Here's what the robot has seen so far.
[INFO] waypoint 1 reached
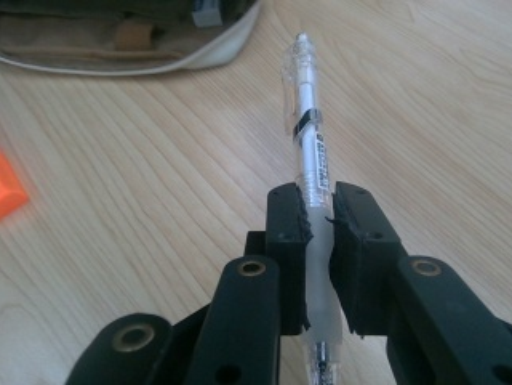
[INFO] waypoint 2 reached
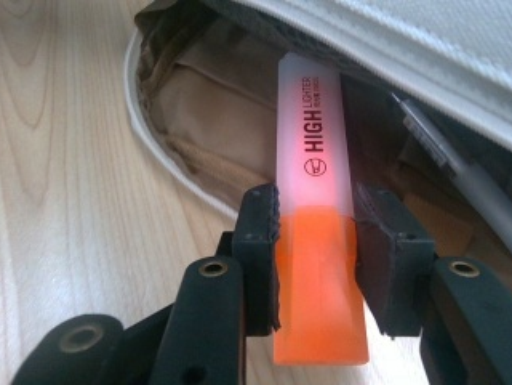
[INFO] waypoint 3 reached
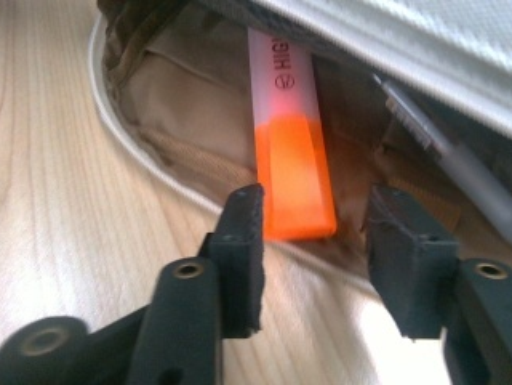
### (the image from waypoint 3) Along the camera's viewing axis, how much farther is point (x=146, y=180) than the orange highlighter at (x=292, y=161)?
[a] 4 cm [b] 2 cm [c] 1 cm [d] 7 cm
[a] 4 cm

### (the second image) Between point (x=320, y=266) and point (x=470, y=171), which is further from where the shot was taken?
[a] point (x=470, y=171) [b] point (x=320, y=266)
[a] point (x=470, y=171)

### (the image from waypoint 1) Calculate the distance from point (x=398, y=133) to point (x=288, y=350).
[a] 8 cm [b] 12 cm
[b] 12 cm

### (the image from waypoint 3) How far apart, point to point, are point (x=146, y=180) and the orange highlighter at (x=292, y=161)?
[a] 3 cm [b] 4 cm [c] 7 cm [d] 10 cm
[c] 7 cm

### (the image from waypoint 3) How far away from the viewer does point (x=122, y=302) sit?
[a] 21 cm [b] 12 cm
[b] 12 cm

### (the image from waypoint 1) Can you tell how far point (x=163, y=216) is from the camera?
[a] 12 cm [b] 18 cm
[b] 18 cm

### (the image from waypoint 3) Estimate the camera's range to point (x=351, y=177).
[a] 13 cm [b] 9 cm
[a] 13 cm

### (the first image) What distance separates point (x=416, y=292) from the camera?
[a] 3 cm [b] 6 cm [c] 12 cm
[b] 6 cm

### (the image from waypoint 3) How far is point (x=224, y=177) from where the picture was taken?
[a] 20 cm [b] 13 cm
[b] 13 cm

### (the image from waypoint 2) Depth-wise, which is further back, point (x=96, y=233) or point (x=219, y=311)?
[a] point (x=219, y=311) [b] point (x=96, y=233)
[b] point (x=96, y=233)

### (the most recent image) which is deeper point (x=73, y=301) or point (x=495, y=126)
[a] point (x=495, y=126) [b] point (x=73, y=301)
[b] point (x=73, y=301)

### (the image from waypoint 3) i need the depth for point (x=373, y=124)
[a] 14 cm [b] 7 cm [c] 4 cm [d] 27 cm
[a] 14 cm

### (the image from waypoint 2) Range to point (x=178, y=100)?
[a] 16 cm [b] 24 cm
[a] 16 cm

